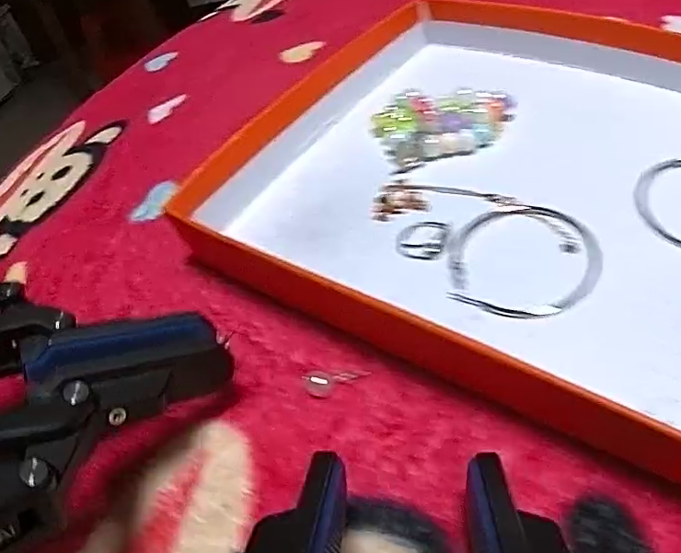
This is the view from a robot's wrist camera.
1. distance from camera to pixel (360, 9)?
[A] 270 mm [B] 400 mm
B
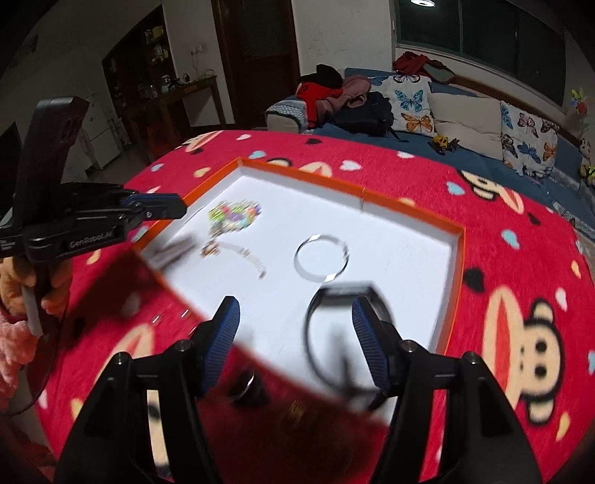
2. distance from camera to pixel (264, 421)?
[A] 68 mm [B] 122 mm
B
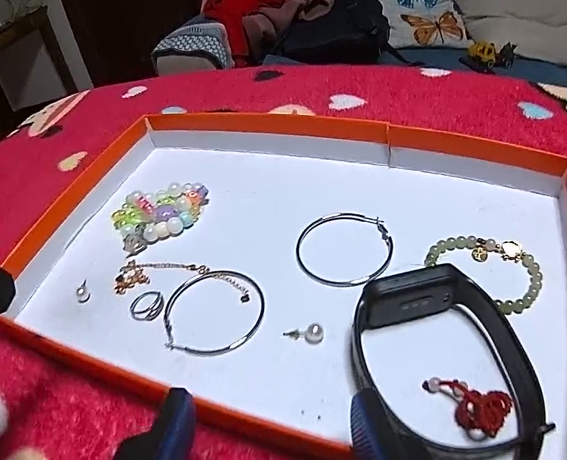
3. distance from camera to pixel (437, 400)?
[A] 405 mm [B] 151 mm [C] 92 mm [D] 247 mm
B
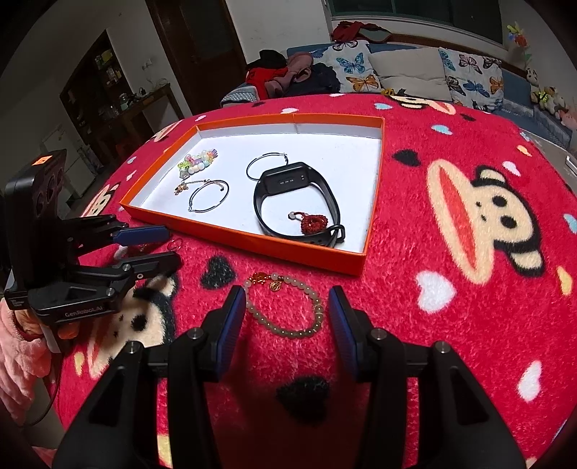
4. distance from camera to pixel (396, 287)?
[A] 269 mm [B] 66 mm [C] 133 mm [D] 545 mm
C
